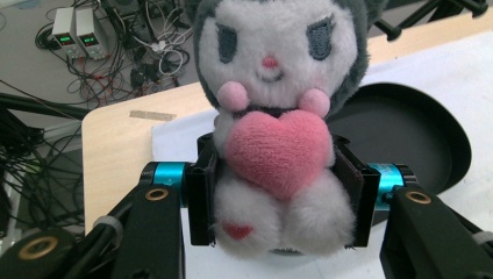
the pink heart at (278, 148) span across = 2.3 cm
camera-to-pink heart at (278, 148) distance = 5.7 cm
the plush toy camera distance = 6.3 cm
